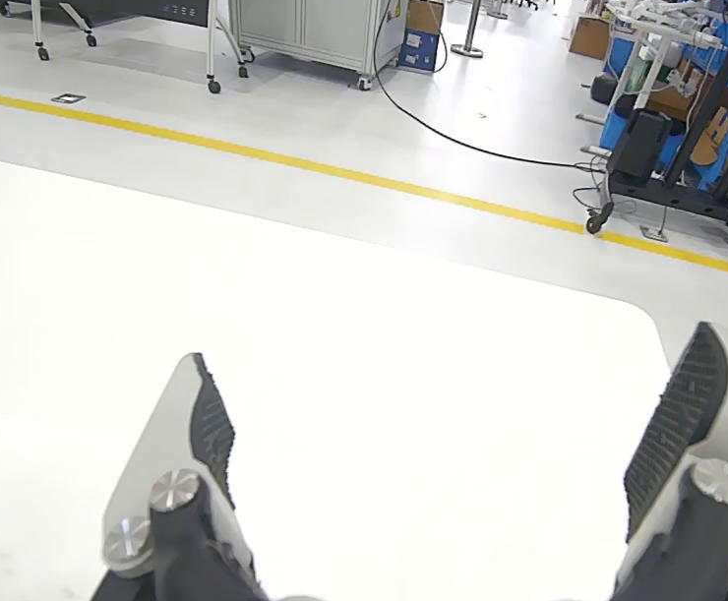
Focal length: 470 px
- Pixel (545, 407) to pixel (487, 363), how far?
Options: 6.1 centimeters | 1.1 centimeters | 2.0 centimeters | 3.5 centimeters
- 6.1 centimeters
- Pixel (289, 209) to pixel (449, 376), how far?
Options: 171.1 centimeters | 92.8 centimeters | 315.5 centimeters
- 171.1 centimeters
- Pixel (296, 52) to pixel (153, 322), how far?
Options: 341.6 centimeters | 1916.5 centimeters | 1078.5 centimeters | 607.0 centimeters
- 341.6 centimeters
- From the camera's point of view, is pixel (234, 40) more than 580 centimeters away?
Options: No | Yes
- No
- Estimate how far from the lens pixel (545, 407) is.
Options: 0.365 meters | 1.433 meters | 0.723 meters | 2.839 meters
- 0.365 meters
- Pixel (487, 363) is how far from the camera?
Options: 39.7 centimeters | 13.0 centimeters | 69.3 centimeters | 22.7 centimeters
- 39.7 centimeters
